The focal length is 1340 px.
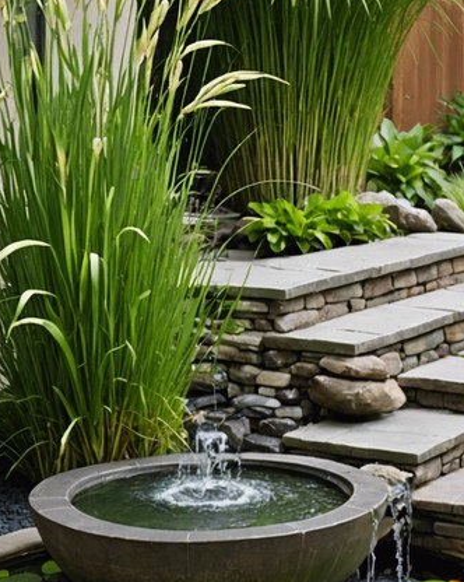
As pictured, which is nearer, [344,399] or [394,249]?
[344,399]

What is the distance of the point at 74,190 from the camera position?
3936mm

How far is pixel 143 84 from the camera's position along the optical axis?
4102 millimetres

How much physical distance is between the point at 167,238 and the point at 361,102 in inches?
117

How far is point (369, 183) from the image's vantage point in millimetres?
7892

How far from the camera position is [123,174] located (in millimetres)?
3980

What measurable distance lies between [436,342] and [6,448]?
1810 millimetres

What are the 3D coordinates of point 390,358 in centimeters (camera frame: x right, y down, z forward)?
(59, 25, 496)

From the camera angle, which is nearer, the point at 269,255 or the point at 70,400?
the point at 70,400

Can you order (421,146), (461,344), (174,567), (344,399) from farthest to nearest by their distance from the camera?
(421,146), (461,344), (344,399), (174,567)

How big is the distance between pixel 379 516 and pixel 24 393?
4.37 feet

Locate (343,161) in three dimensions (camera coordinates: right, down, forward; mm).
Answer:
(573, -667, 6897)

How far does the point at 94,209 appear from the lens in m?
3.93

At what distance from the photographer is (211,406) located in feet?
16.5

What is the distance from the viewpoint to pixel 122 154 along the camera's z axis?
3985 millimetres

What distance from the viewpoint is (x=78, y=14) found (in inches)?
225

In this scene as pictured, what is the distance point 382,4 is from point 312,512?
362 centimetres

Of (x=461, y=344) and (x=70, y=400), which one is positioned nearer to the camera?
(x=70, y=400)

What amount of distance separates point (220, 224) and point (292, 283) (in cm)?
148

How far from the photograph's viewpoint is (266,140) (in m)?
6.65

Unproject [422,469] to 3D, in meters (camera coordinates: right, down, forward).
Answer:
(0.61, 0.57, 4.28)

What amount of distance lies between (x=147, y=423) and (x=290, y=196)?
282 cm

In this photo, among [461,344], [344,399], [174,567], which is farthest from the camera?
[461,344]
